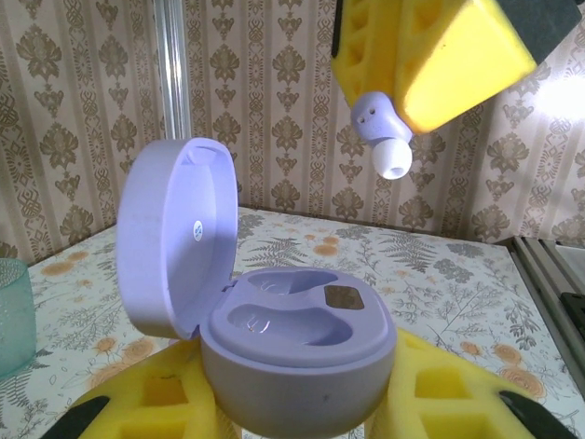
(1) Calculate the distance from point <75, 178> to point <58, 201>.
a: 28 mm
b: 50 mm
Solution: b
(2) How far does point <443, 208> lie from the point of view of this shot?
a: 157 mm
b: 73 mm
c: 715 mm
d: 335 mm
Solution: c
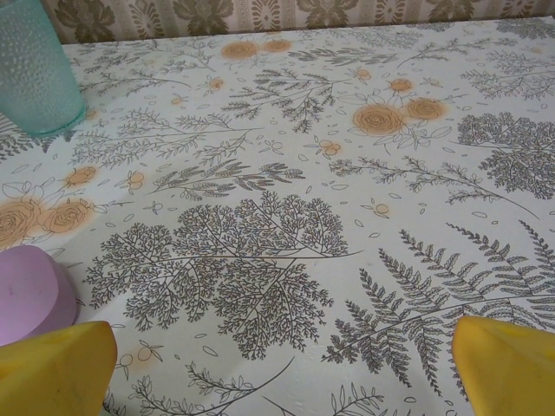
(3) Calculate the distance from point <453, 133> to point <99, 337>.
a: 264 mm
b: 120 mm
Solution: a
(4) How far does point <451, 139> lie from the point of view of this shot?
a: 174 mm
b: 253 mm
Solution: b
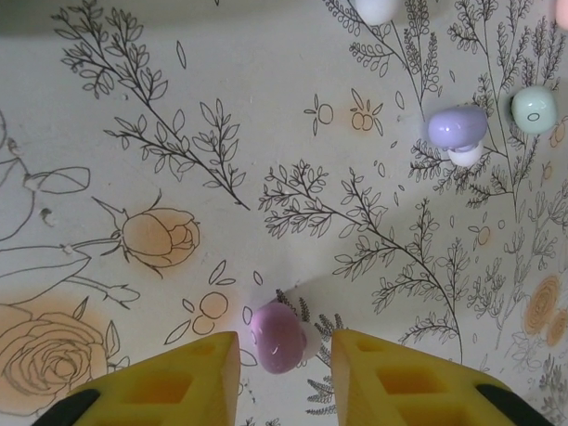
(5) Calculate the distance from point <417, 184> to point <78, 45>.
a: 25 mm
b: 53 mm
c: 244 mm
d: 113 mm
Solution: d
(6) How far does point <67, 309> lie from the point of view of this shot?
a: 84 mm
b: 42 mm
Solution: a
